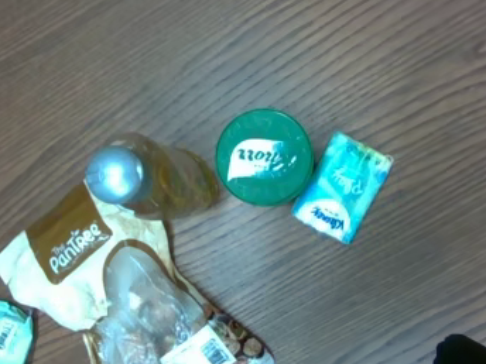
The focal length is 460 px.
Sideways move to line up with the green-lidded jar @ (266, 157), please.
right by 0.031 meters
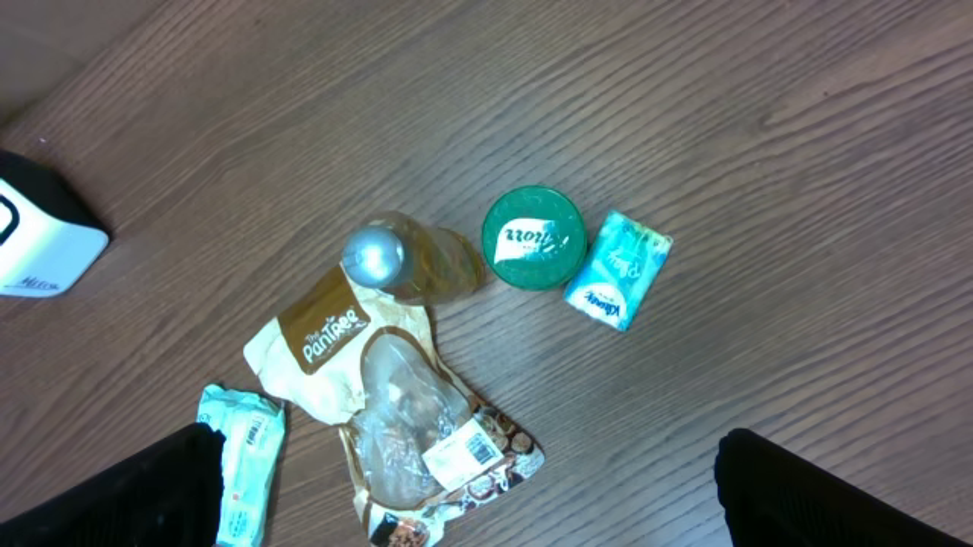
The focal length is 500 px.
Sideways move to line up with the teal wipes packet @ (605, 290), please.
right by 0.086 meters
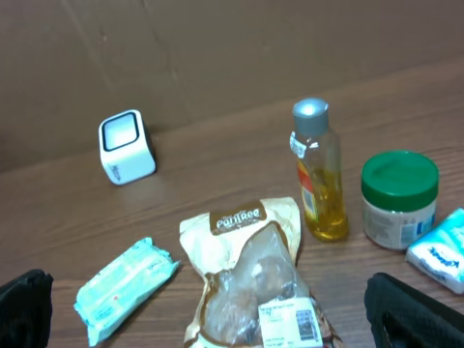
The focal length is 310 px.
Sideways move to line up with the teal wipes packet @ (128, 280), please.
left by 0.108 meters
